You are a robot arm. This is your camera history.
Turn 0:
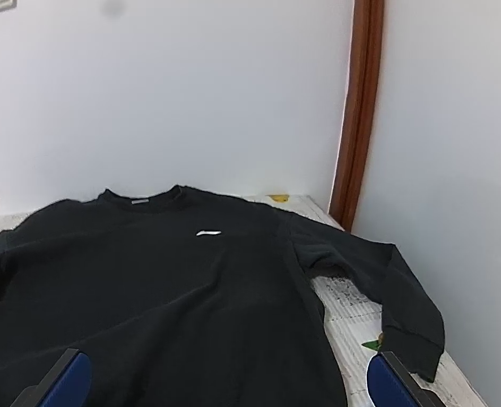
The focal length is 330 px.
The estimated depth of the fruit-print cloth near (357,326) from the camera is 43.0 centimetres.
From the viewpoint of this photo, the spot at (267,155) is 78.1 centimetres away.
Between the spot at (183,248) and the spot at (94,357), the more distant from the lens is the spot at (183,248).
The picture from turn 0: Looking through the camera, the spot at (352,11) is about 67.7 centimetres away.
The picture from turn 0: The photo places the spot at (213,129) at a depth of 71.9 centimetres.
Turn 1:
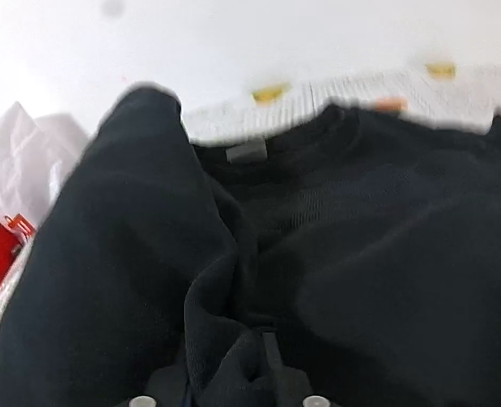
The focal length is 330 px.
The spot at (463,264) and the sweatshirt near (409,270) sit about 3.1 centimetres from each other.
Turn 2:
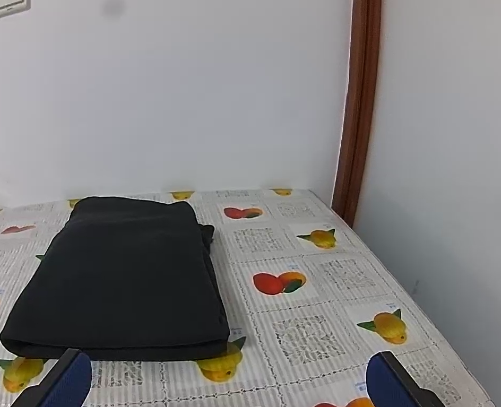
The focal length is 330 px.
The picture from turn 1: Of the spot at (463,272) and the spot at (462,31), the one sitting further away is the spot at (462,31).
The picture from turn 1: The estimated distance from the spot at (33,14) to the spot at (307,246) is 58.6 centimetres.
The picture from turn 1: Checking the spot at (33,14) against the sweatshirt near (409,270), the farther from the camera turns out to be the spot at (33,14).
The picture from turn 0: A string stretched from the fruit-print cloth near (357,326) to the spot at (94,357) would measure 35.3 centimetres.
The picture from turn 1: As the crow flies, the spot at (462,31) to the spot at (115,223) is 49.8 centimetres.
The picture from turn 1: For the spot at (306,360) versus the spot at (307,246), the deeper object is the spot at (307,246).
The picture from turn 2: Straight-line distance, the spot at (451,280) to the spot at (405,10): 56.8 centimetres.
